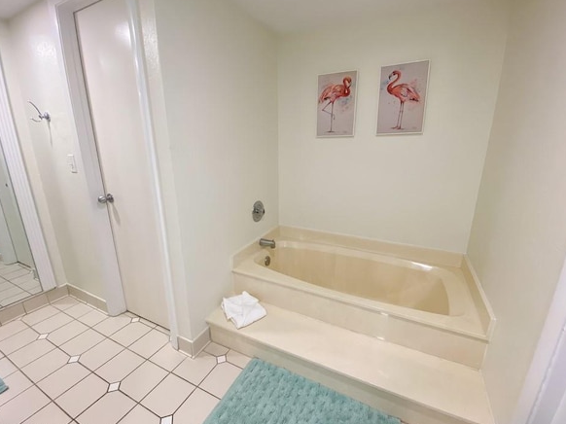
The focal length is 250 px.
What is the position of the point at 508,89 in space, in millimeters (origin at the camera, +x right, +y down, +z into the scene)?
(1200, -651, 1319)

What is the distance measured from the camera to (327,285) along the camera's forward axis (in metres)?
2.06

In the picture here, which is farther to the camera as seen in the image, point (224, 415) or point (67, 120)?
point (67, 120)

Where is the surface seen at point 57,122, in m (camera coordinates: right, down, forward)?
(-1.47, -0.59, 1.62)

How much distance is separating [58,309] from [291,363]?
6.25 ft

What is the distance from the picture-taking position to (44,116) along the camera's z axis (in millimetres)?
1646

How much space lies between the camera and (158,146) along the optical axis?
126 cm

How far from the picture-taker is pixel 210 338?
166 centimetres

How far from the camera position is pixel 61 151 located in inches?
66.2

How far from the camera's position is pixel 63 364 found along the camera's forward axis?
148 centimetres

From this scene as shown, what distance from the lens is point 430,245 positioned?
185 cm

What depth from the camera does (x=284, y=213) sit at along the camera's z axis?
2.35m

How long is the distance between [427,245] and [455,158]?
0.65 meters

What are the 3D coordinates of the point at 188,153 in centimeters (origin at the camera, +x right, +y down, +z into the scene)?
(-50, -31, 132)

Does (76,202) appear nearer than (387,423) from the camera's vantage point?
No

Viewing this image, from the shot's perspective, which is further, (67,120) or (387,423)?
(67,120)

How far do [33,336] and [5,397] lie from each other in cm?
50

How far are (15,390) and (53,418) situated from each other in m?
0.36

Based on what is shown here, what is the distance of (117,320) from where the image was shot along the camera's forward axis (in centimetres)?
185

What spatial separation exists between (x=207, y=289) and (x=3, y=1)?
6.75 feet

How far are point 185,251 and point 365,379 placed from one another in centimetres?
114
